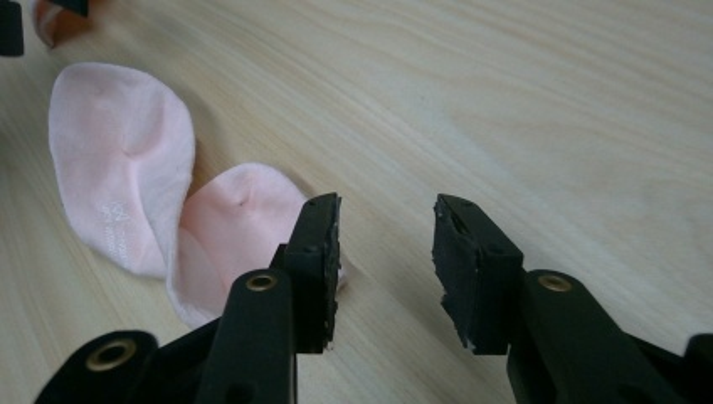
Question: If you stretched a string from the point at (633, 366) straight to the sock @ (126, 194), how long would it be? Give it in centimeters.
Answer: 20

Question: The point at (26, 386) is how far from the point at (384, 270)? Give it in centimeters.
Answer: 16

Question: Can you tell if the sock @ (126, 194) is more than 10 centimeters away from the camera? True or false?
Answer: true

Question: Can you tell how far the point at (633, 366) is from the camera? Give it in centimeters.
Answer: 5

